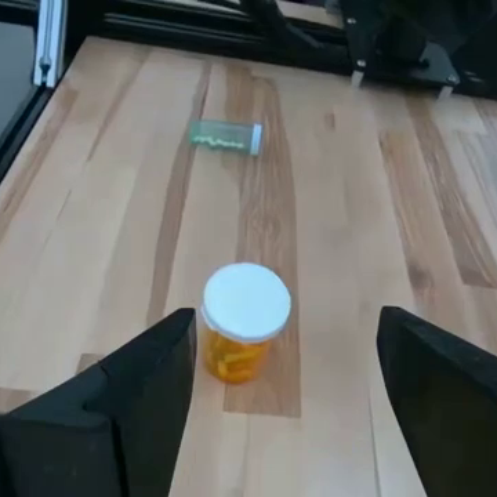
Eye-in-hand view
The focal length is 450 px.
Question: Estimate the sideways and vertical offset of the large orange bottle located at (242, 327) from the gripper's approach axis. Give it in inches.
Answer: left 0.5; down 2.2

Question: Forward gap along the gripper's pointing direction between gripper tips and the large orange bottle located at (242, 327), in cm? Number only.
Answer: 9.6

